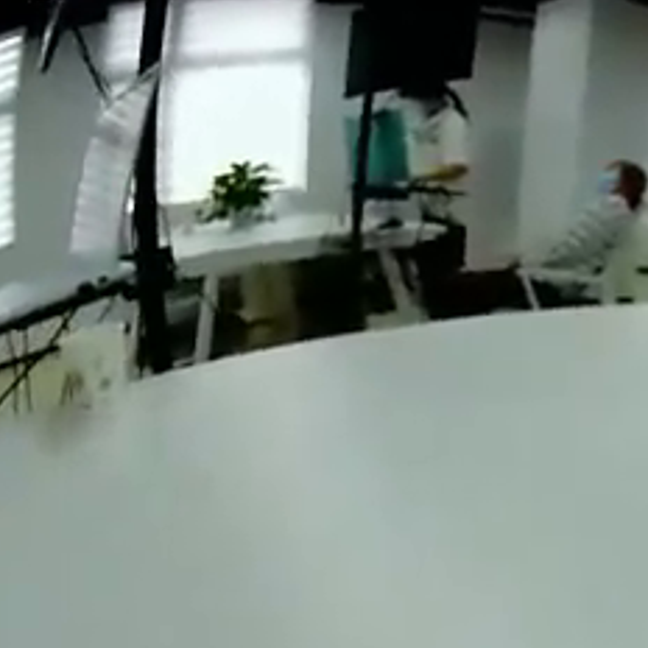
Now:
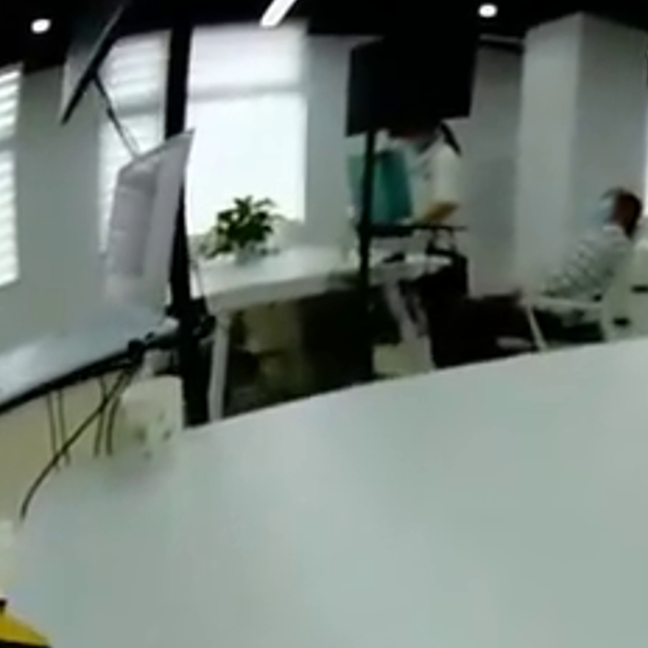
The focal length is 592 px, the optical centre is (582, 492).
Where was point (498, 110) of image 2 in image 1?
[503, 83]
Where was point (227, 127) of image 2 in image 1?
[227, 91]
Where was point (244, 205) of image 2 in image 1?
[241, 170]
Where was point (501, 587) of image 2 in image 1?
[449, 565]
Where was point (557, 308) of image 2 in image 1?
[556, 280]
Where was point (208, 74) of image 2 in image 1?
[210, 39]
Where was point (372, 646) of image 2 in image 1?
[285, 630]
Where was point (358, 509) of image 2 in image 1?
[299, 469]
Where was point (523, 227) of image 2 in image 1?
[526, 201]
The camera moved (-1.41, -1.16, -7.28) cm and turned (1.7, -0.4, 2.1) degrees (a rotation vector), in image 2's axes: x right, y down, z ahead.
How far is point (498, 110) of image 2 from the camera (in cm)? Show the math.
In image 1: (503, 83)
Lens distortion: too large to triangulate
Depth by eye ≈ 411.3 cm
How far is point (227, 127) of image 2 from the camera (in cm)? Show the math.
In image 1: (227, 91)
Lens distortion: too large to triangulate
Depth by eye ≈ 302.7 cm
